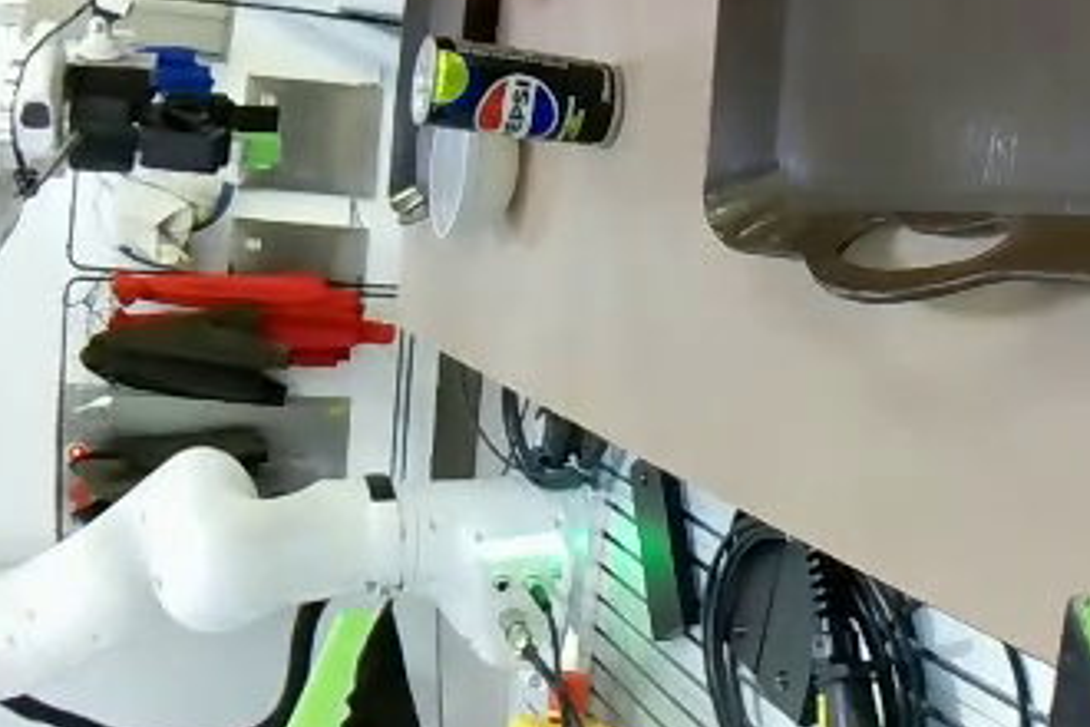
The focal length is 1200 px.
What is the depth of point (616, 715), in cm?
101.3
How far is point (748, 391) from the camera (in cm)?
52.8
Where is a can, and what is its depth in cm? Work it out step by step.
Pixel: (497, 90)
Opposite edges: (413, 77), (618, 110)
Span in pixels = sqrt((618 - 413)^2 + (110 - 77)^2) = 208 px
Physical span ≈ 12.2 cm
Depth = focal length * physical span / span in pixels = 1200 * 12.2 / 208 = 70.4 cm
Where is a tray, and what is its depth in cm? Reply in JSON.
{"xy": [982, 31], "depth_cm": 38.5}
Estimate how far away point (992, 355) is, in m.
0.38
